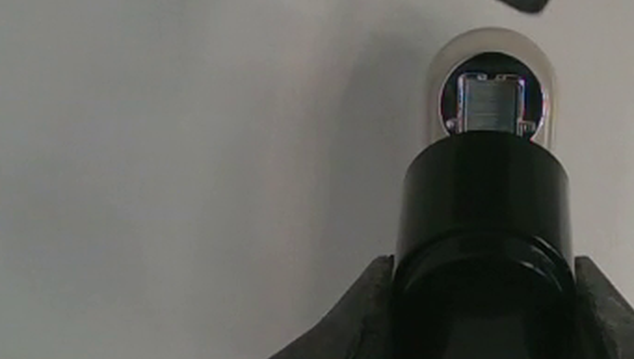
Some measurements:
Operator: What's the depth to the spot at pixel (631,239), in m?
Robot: Approx. 0.240 m.
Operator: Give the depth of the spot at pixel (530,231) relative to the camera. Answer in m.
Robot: Approx. 0.110 m.
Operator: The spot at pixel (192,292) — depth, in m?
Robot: Approx. 0.251 m.
